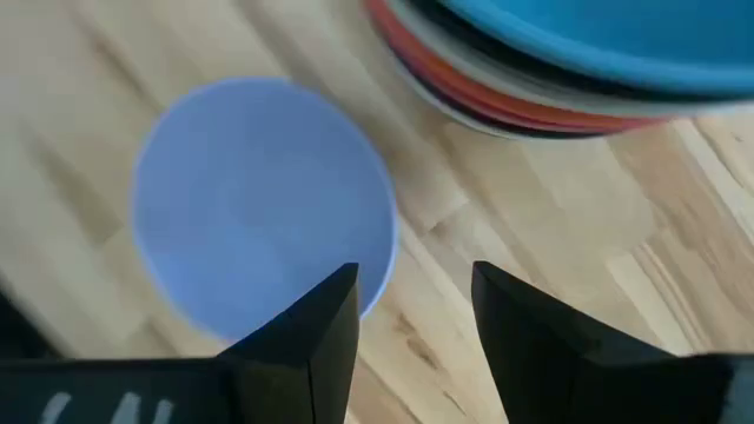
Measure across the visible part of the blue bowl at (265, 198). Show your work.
Real span ~ 14.5 cm
Edges: (135, 228), (389, 179)
Span in the image = sqrt((389 - 135)**2 + (228 - 179)**2) = 259 px
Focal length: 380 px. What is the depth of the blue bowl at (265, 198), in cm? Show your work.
Depth = focal length * real span / span in the image = 380 * 14.5 / 259 = 21.3 cm
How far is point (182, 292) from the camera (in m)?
0.220
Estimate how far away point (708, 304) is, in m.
0.240
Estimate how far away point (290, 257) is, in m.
0.236
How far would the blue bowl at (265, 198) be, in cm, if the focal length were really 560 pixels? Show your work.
Depth = focal length * real span / span in the image = 560 * 14.5 / 259 = 31.4 cm
